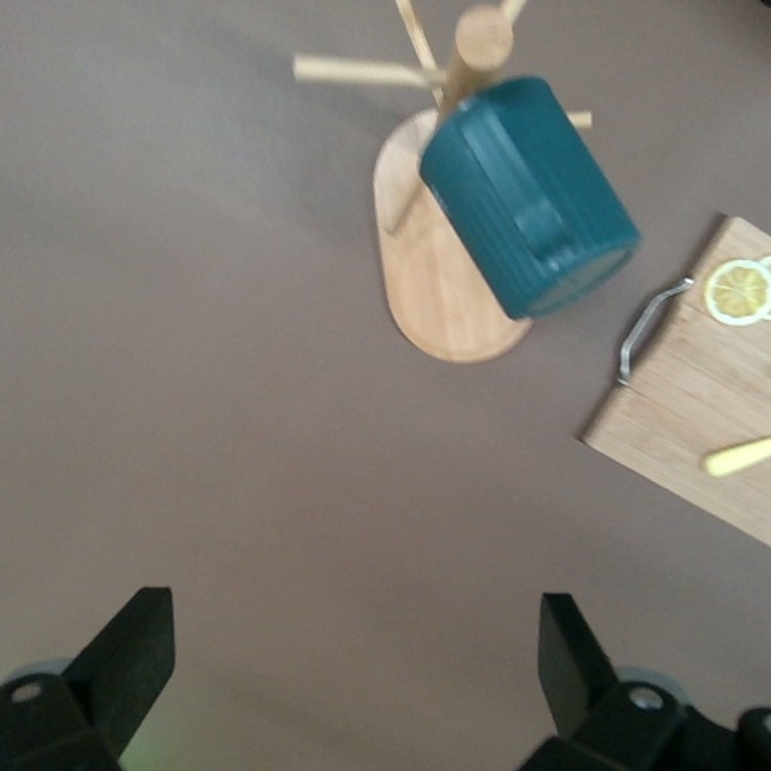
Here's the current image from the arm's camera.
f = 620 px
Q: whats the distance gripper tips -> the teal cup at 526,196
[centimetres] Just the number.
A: 20.2
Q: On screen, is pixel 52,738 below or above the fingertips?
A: below
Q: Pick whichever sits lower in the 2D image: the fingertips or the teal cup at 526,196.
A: the fingertips
